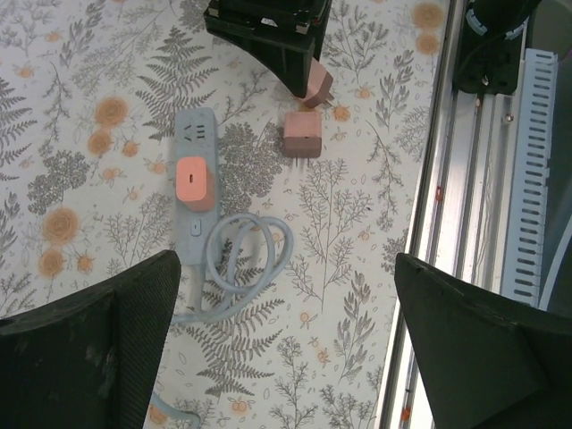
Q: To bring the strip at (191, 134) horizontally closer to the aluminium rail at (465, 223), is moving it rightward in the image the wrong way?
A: No
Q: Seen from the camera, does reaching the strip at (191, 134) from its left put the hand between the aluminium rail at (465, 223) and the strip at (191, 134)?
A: No
